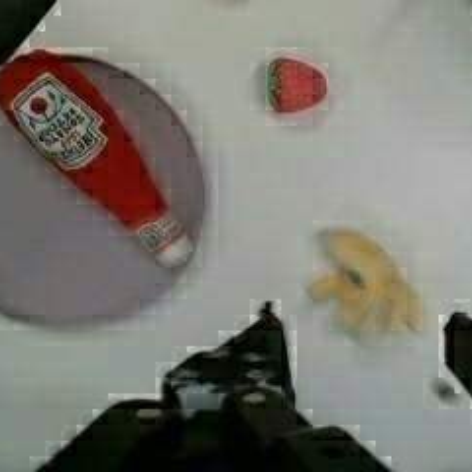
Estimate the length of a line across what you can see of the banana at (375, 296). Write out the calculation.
True span ≈ 10.5 cm
Edges: (334, 261), (416, 331)
Span in pixels = √((416 − 334)² + (331 − 261)²) = 108 px
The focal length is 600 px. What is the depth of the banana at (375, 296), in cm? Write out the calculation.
Distance from the camera = focal length × true span ÷ span in pixels = 600 × 10.5 ÷ 108 = 58.3 cm
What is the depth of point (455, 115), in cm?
58.0
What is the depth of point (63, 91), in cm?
51.3
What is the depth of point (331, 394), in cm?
57.6
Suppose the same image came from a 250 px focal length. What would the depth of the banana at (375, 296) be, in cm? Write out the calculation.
Distance from the camera = focal length × true span ÷ span in pixels = 250 × 10.5 ÷ 108 = 24.3 cm
